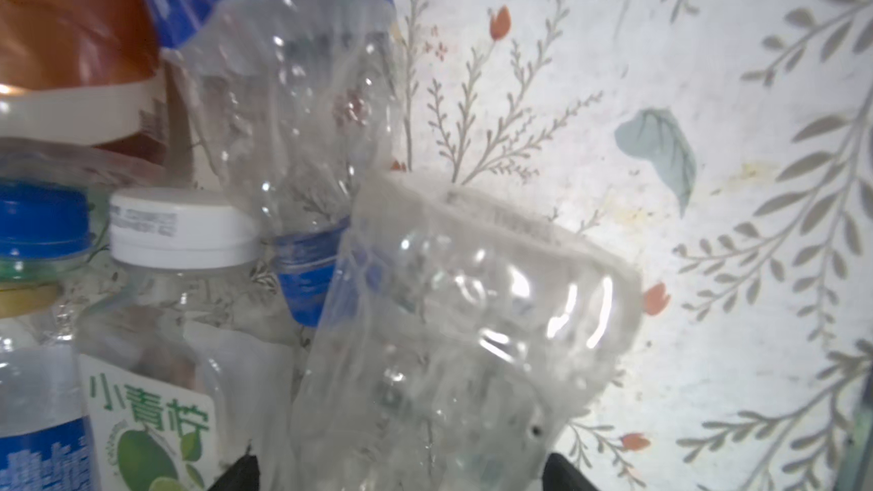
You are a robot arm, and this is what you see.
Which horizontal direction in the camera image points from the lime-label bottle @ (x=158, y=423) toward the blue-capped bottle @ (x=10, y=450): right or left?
left
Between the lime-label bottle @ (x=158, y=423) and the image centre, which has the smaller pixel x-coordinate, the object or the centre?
the object
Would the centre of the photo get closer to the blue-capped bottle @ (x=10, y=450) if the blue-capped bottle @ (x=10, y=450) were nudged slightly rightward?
yes
